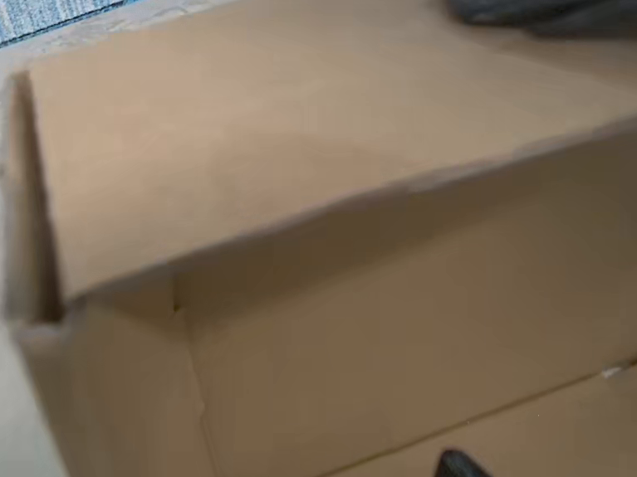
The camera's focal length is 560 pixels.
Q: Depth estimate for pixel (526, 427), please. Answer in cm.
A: Looks like 20.4 centimeters.
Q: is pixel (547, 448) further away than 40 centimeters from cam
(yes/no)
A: No.
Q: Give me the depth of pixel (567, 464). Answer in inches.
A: Pixel (567, 464) sits about 7.8 inches away.
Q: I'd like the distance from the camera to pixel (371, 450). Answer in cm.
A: Roughly 18.9 centimeters.
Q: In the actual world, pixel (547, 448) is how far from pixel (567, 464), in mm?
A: About 6 millimeters.
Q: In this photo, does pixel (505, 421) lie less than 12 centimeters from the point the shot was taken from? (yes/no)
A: No.
